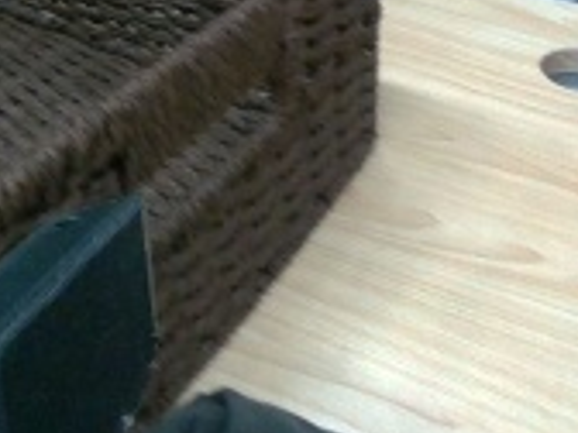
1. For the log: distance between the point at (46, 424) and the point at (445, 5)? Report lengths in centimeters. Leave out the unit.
47.1
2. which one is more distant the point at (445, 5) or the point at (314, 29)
point at (445, 5)
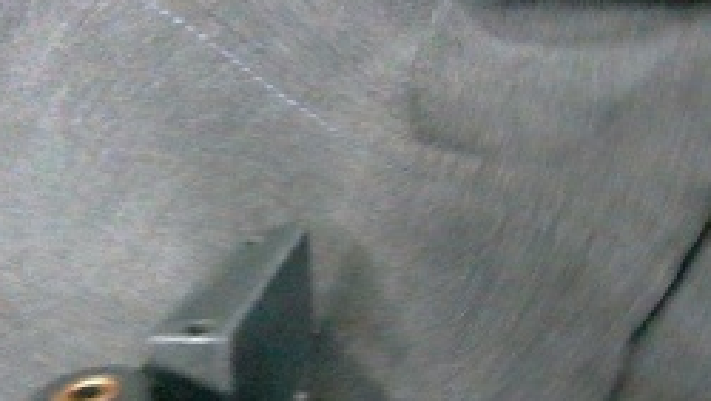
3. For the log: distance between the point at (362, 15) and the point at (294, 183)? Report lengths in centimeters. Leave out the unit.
3.2
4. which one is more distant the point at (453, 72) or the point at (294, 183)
point at (294, 183)
